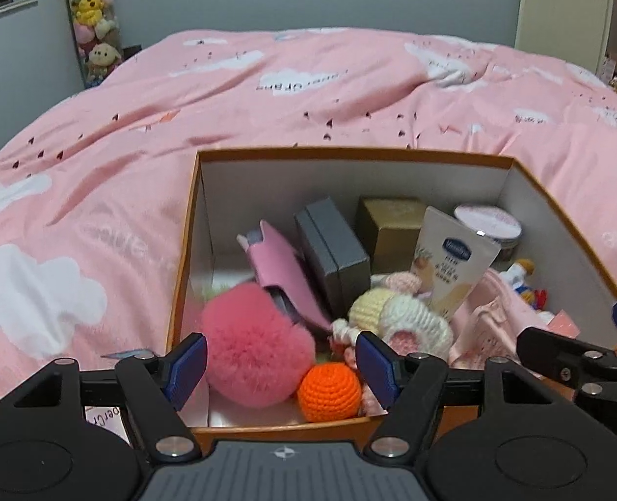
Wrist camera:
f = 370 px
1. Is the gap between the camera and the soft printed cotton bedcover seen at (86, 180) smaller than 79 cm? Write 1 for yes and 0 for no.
1
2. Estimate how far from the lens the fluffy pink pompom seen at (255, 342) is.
20.8 cm, roughly.
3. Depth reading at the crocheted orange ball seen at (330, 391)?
The camera is 20.7 cm from the crocheted orange ball seen at (330, 391).
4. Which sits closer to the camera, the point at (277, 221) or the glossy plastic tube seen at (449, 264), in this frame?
The glossy plastic tube seen at (449, 264), it seems.
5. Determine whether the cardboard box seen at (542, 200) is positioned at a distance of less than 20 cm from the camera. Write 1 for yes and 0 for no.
0
